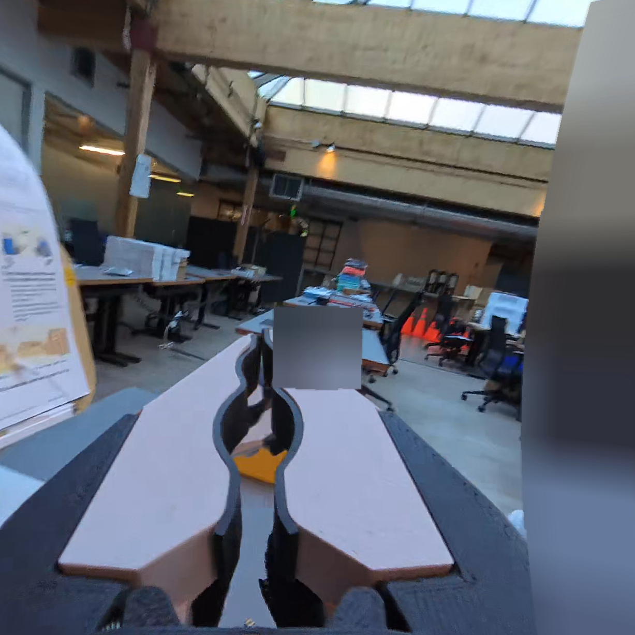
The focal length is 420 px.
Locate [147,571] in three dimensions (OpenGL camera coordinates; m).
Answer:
(-0.026, -0.039, -0.056)

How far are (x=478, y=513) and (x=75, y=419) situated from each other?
844 millimetres

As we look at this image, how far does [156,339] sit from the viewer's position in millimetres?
4291

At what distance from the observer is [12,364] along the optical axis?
426 millimetres

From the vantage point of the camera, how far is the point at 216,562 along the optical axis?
0.217ft

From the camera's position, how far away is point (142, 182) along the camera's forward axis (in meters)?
4.798

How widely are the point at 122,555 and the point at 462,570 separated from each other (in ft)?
0.174

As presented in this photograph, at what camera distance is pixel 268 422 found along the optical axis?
16.82 inches

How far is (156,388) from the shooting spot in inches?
116.39

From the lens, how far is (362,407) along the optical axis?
98 mm

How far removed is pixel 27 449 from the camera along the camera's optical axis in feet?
1.958

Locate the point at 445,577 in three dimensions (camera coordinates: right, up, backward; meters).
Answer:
(0.019, -0.040, -0.061)

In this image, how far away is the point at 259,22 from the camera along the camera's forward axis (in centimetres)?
440.1

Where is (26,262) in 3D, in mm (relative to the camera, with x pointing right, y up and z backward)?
(-347, 62, -468)
